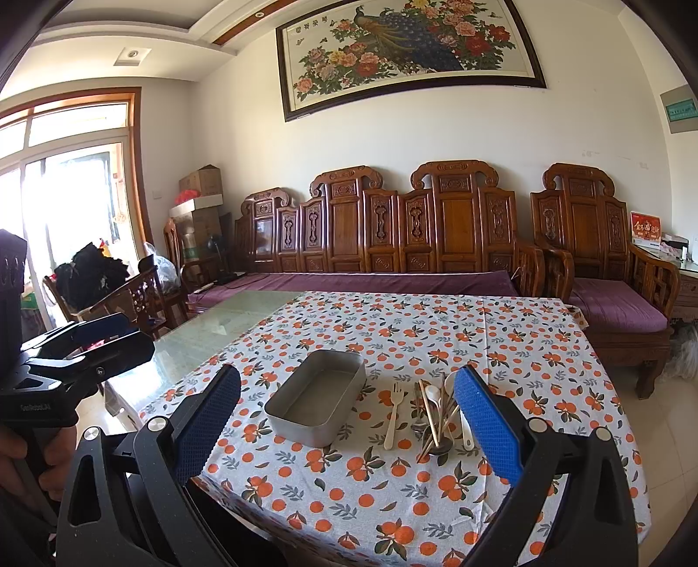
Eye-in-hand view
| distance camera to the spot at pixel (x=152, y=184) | 1822 mm |
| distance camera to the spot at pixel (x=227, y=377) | 102 mm |
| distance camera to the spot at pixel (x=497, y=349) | 554 mm |
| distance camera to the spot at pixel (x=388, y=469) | 329 mm |
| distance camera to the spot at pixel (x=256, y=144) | 1862 mm |
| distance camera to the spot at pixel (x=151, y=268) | 1210 mm |
